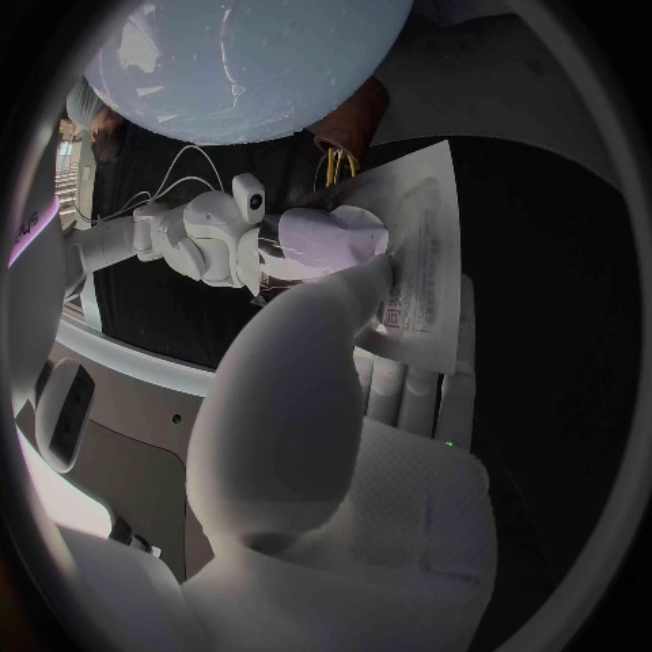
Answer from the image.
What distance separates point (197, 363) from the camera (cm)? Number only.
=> 133.9
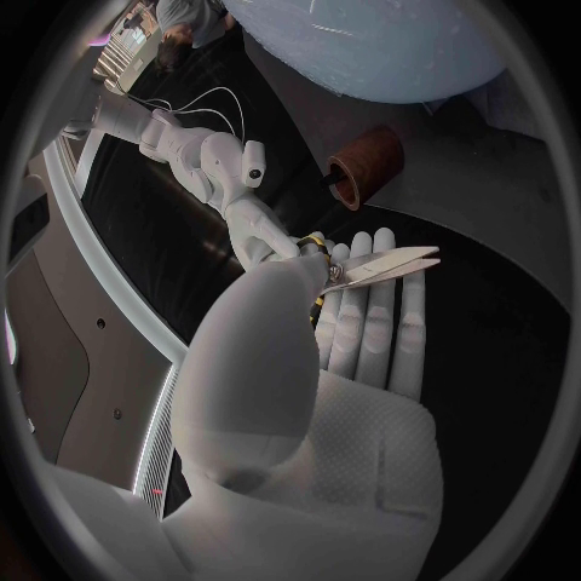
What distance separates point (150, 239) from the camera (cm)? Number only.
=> 94.0
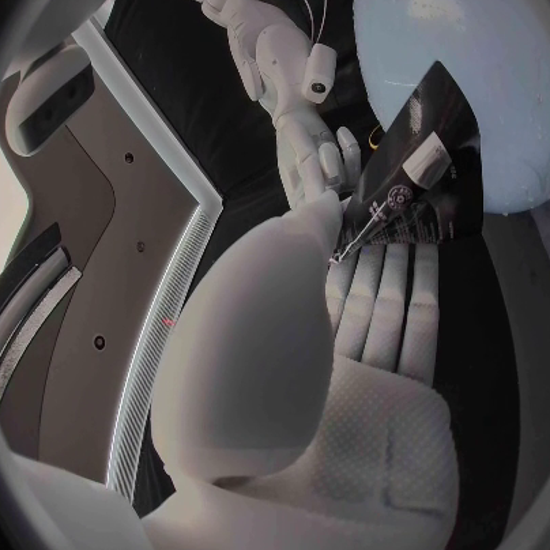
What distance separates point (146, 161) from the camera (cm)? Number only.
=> 109.5
